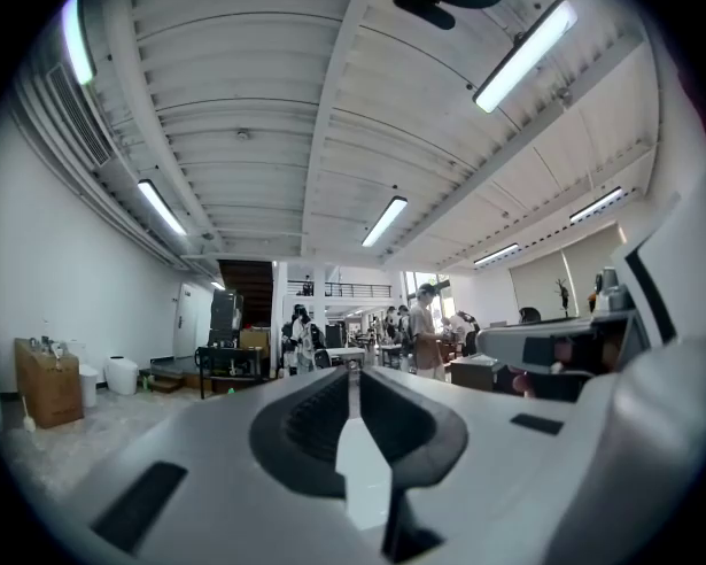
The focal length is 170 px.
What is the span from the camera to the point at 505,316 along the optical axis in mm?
4313

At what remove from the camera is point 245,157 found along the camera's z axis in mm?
1701

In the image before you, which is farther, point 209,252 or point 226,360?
point 209,252

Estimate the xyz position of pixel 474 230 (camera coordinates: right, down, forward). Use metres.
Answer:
(2.874, -1.257, 3.516)

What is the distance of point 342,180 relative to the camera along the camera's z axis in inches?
90.16

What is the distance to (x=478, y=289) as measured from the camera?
5.212 meters

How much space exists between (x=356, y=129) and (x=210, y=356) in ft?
13.432

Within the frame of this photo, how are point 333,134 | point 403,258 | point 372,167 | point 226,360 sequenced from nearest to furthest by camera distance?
point 333,134 < point 372,167 < point 226,360 < point 403,258

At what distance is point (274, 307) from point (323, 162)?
3164 mm

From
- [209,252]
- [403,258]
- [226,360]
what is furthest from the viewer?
[403,258]

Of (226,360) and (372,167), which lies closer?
(372,167)

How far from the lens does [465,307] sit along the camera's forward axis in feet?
18.240

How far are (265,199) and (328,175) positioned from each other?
109.5cm

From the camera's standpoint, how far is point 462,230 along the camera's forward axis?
352.8cm

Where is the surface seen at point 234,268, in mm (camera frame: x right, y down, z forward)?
(-3124, -389, 4106)

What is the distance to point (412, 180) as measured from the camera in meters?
2.300

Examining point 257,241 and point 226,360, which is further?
point 257,241

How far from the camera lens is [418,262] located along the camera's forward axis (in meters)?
5.089

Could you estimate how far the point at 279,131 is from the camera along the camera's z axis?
4.863 feet

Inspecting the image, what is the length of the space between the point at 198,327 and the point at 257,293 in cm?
307.2

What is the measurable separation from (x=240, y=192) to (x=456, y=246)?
16.438 feet

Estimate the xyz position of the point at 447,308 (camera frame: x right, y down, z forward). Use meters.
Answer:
(3.239, 0.887, 5.485)

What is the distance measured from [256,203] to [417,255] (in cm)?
416.0
